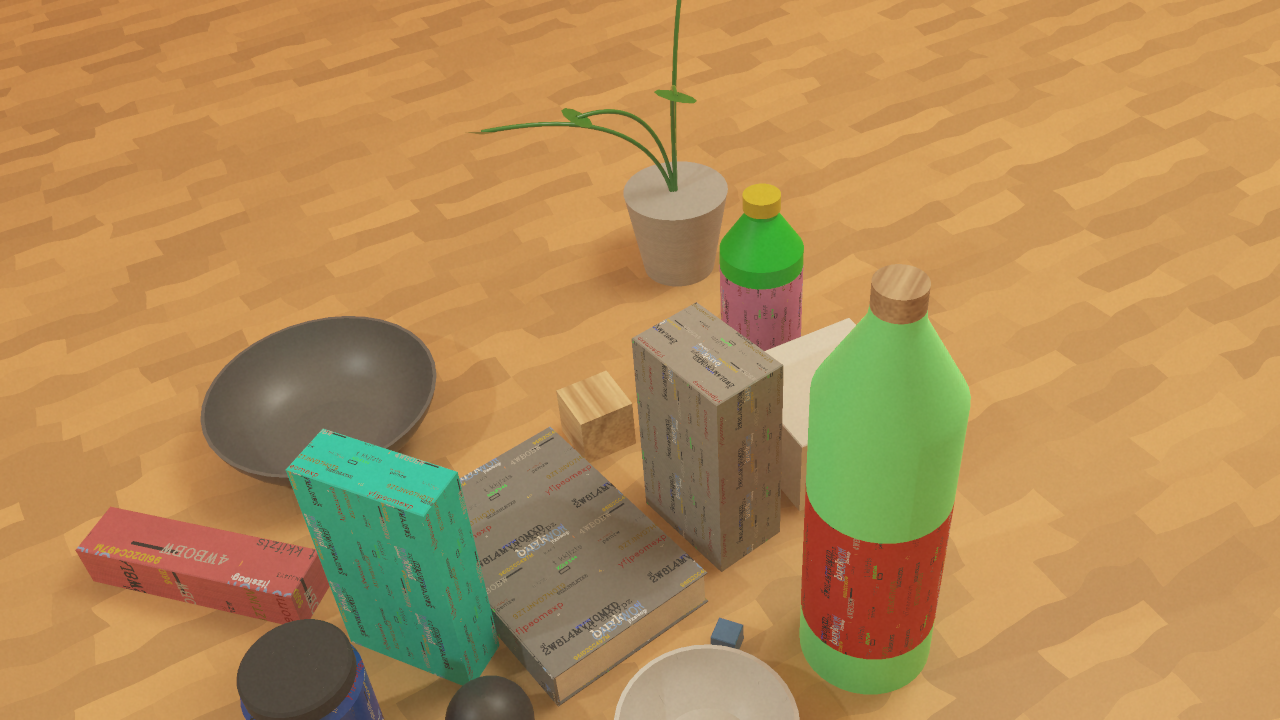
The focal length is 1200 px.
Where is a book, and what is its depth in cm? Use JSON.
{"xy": [572, 565], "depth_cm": 84.5}
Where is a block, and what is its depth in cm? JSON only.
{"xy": [596, 416], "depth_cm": 93.7}
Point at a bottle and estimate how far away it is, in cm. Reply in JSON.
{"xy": [762, 271], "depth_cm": 94.3}
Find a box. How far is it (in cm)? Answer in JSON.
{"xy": [204, 566], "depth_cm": 85.9}
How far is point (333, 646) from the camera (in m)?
0.71
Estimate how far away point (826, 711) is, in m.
0.78
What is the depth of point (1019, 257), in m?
1.12
